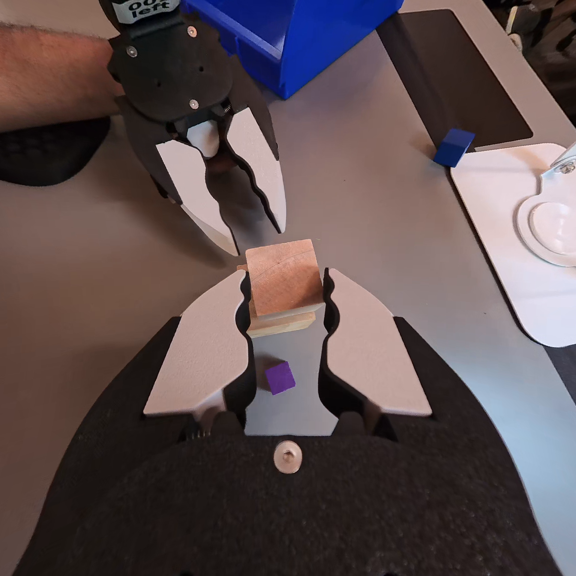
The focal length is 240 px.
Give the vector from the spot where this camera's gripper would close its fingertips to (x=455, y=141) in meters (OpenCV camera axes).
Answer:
(0.180, -0.149, 0.116)

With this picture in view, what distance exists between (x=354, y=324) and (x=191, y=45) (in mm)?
204

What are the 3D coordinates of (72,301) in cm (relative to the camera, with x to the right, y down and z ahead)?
(-19.3, 1.2, 21.6)

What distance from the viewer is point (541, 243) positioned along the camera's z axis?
0.823 ft

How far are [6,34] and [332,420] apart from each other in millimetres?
407

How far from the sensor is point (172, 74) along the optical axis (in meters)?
0.157

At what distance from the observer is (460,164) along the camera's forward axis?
0.281 metres

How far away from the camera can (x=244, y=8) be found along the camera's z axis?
34.1 cm

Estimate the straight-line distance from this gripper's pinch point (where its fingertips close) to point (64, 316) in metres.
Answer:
0.211

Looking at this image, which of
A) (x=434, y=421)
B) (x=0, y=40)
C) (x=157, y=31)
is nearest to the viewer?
(x=434, y=421)

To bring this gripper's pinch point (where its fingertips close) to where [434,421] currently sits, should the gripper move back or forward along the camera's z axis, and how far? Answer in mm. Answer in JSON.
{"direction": "back", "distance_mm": 85}

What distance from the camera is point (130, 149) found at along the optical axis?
0.872 ft

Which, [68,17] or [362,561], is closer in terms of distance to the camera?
[362,561]

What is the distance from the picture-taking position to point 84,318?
0.213m

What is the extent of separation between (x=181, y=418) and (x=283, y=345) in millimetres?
159

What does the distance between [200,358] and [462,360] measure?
242 millimetres

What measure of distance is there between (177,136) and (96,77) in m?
0.112

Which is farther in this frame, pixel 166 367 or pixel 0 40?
pixel 0 40

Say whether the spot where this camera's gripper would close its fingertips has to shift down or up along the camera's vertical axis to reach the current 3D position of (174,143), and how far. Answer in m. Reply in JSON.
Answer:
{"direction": "up", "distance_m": 0.091}

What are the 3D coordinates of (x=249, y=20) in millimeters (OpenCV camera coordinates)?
(-53, -369, 334)

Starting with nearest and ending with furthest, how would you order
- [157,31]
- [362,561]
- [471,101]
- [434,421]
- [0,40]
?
[362,561] < [434,421] < [157,31] < [0,40] < [471,101]

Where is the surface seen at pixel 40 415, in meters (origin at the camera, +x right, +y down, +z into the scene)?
(-0.195, 0.100, 0.190)

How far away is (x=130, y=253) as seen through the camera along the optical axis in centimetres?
23.2

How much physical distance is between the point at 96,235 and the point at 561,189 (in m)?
0.504

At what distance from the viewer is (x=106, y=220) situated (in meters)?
0.241

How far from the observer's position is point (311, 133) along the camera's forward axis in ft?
0.943

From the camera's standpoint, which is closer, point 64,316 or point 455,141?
point 64,316
